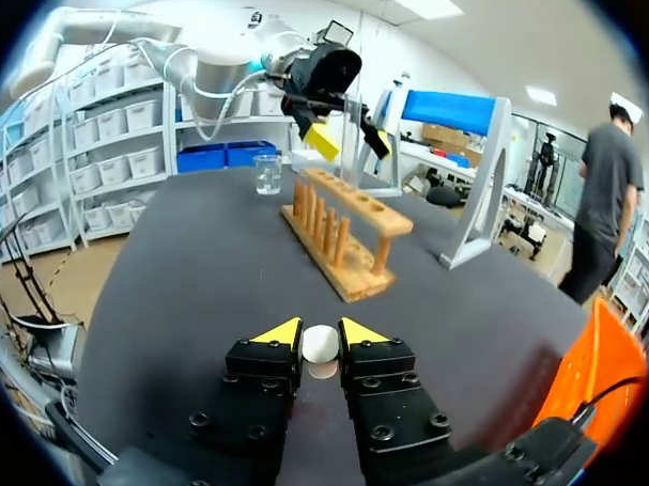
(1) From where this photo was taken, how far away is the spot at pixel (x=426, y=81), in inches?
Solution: 101.3 inches
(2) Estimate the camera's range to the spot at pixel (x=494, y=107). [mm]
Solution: 213 millimetres
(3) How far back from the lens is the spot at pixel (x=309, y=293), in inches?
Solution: 9.5 inches
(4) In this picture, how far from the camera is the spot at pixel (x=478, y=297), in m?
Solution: 0.245 metres
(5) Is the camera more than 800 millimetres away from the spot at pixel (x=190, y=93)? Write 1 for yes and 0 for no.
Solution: 0
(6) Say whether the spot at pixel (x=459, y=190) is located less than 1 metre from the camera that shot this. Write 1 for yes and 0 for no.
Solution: 0
